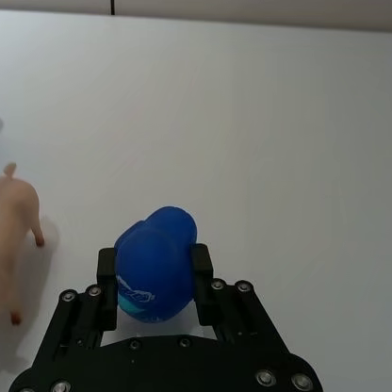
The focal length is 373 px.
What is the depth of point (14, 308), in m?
0.18
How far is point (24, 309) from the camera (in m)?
0.18
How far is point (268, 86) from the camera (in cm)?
32.9
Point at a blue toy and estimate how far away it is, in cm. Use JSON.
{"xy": [155, 238], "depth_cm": 16.1}
